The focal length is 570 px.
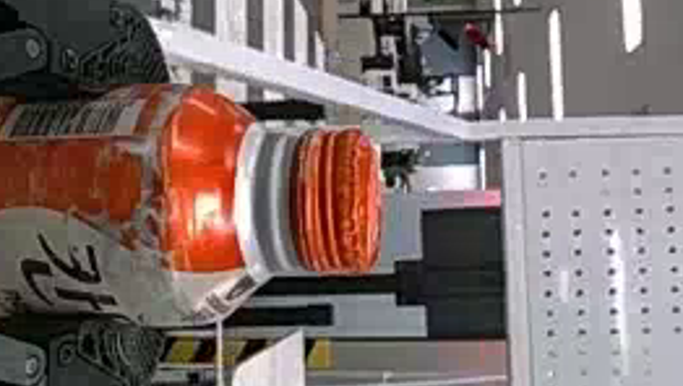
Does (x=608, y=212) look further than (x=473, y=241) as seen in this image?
No

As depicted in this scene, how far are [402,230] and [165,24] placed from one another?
1756 mm

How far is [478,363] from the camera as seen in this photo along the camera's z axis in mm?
2010

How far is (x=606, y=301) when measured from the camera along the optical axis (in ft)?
1.44

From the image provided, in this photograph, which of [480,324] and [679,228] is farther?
[480,324]

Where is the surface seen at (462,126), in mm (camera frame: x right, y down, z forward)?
(100, -54, 461)

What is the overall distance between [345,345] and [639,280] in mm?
1792

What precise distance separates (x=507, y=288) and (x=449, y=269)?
92.2cm

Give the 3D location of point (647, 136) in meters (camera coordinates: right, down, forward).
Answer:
(0.249, -0.046, 0.446)

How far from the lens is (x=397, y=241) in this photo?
77.90 inches

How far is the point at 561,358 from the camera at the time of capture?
0.44 meters

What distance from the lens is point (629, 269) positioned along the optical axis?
437 mm

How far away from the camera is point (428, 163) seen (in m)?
7.71

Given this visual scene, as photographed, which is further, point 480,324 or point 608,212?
point 480,324

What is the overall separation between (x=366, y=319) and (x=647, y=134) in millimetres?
1713

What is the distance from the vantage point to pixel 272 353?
1377 millimetres

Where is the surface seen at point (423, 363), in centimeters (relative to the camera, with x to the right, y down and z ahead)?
(30.5, 63.3, 206.1)

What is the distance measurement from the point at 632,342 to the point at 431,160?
735.5 centimetres

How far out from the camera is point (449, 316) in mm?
1406

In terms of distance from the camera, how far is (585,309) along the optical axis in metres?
0.44

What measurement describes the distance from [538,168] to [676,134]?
0.11m
